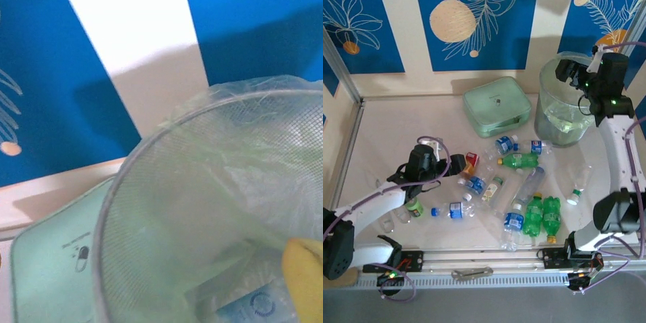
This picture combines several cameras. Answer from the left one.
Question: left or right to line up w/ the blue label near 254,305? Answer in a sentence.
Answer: With respect to the fingers, the blue label near 254,305 is located on the right.

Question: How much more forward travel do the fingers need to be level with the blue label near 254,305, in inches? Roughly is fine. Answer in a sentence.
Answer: The approach-axis offset between the TCP and the blue label near 254,305 is 6 inches.

